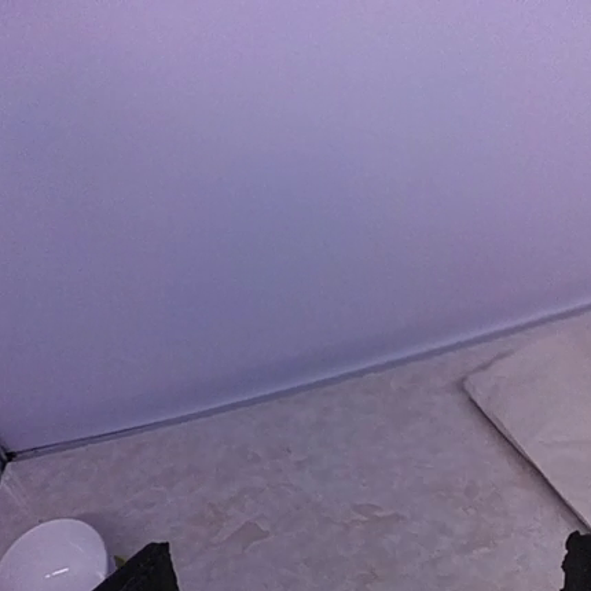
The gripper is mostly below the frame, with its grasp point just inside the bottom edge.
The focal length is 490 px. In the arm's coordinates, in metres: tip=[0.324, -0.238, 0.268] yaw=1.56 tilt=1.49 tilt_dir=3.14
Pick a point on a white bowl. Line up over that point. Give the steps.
White bowl: at (50, 572)
Spot straight below the gripper: below the picture
Gap right in the picture ≈ -0.303 m
Gap up in the picture ≈ 0.120 m
Picture right, in the arm's axes = (cos(yaw), sin(yaw)) = (cos(1.56), sin(1.56)) = (0.011, 1.000)
Picture up, in the arm's axes = (-sin(yaw), cos(yaw)) = (-1.000, 0.011)
Move = gap right * picture right + gap up * picture up = -0.303 * (0.011, 1.000) + 0.120 * (-1.000, 0.011) = (-0.123, -0.302) m
Target = tip + move = (0.324, -0.238) + (-0.123, -0.302) = (0.201, -0.540) m
Length of the move = sqrt((-0.123)^2 + (-0.302)^2) = 0.326 m
Lined up already (within 0.02 m)? 0.326 >= 0.02, so no
